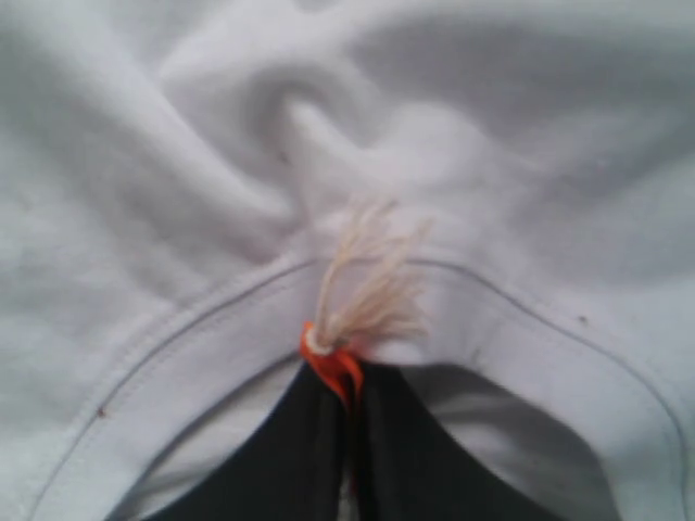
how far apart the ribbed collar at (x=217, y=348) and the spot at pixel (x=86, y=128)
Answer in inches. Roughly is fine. 2 inches
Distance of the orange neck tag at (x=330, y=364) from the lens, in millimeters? 102 millimeters
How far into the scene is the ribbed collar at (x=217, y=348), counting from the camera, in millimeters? 115 millimeters
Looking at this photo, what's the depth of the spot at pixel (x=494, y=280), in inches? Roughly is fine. 4 inches
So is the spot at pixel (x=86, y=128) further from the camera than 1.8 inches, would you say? Yes
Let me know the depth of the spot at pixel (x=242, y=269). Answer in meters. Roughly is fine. 0.11 meters
